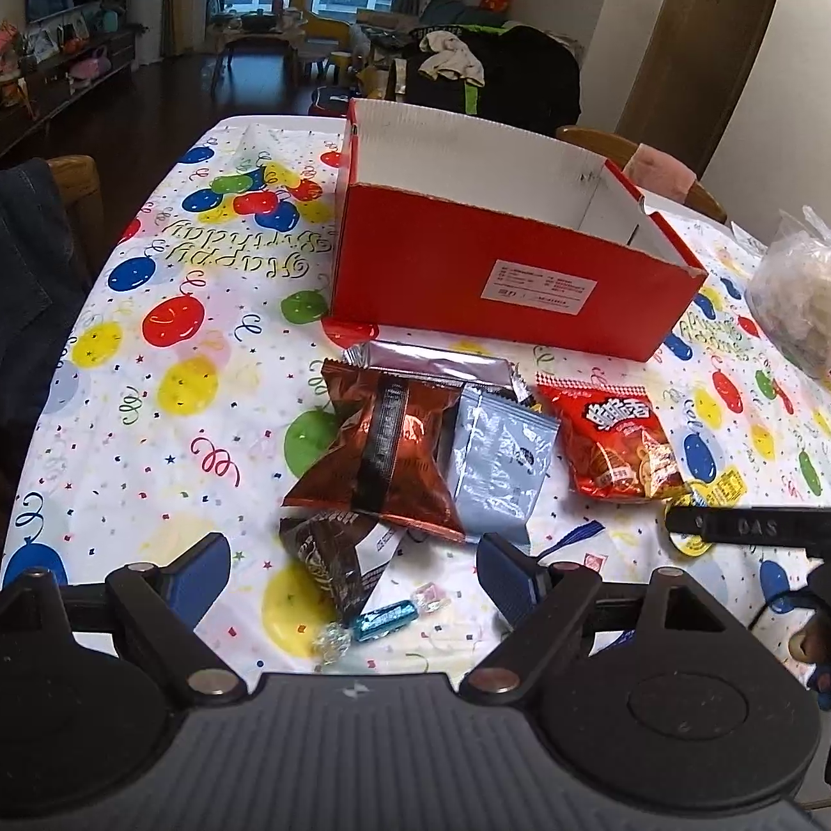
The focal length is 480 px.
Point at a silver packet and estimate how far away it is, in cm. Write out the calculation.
Location: (435, 365)
Endpoints: (354, 345), (525, 383)
Span in the image = √((525 − 354)² + (383 − 345)²) = 175 px
True span ≈ 11.8 cm
Distance from the camera = focal length × true span ÷ span in the image = 480 × 11.8 ÷ 175 = 32.4 cm
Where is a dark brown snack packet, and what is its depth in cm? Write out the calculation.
Location: (378, 468)
Endpoints: (375, 514), (403, 378)
Span in the image = √((403 − 375)² + (514 − 378)²) = 139 px
True span ≈ 7.0 cm
Distance from the camera = focal length × true span ÷ span in the image = 480 × 7.0 ÷ 139 = 24.2 cm
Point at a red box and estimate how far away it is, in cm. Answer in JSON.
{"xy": [474, 226], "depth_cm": 26.6}
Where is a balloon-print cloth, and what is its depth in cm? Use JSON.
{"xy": [186, 411], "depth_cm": 27.7}
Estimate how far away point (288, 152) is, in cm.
50.5
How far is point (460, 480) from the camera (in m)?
0.250
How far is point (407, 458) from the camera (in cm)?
22.4
